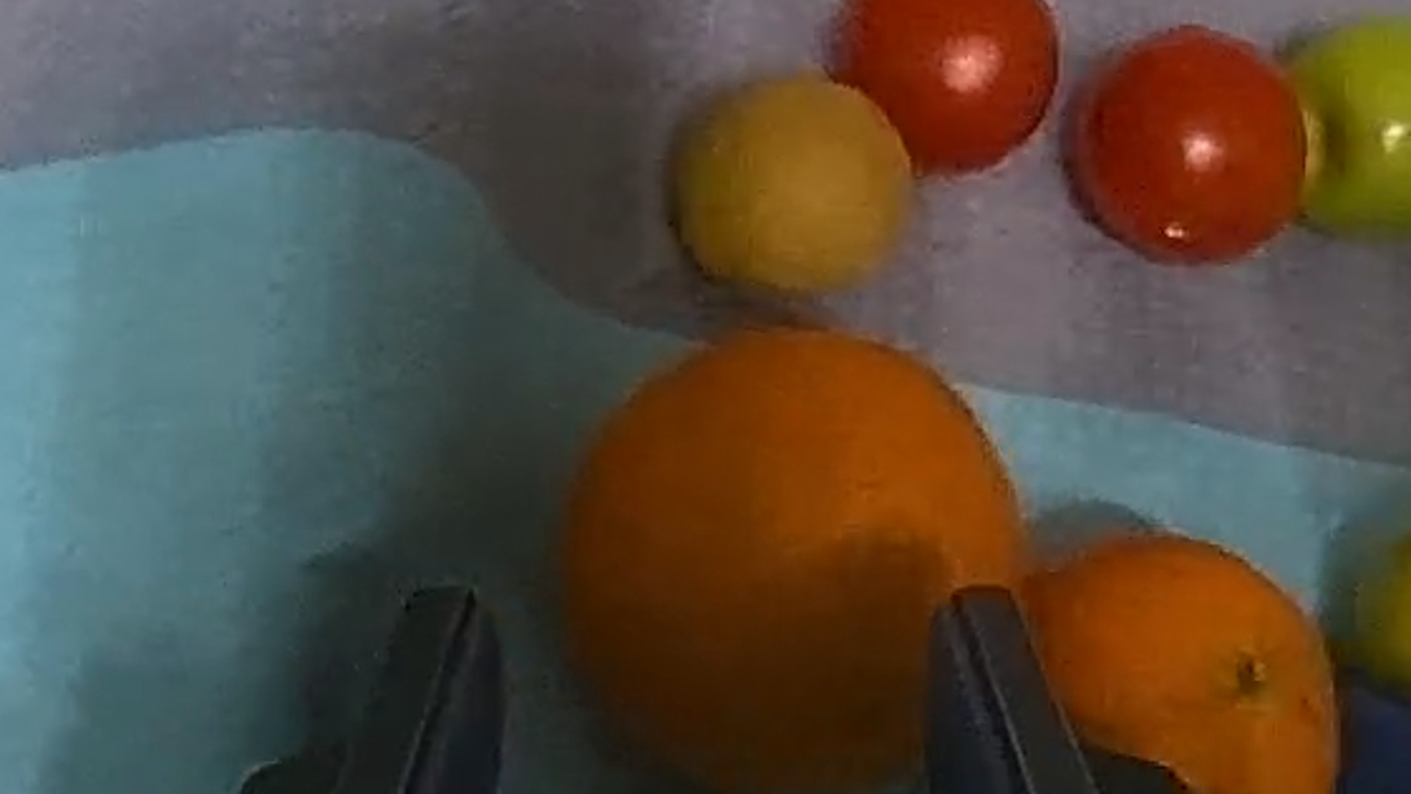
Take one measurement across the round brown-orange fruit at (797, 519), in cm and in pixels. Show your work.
Actual size ≈ 4.4 cm
Endpoints: (668, 765), (888, 348)
Apparent size = sqrt((888 - 668)^2 + (765 - 348)^2) = 471 px
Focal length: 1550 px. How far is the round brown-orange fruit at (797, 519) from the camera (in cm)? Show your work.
Distance from the camera = focal length * actual size / apparent size = 1550 * 4.4 / 471 = 14.5 cm
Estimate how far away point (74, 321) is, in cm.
13.8
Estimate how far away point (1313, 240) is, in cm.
22.0
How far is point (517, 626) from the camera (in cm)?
14.7
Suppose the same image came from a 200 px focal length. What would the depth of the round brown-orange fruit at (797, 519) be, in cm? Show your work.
Distance from the camera = focal length * actual size / apparent size = 200 * 4.4 / 471 = 1.9 cm
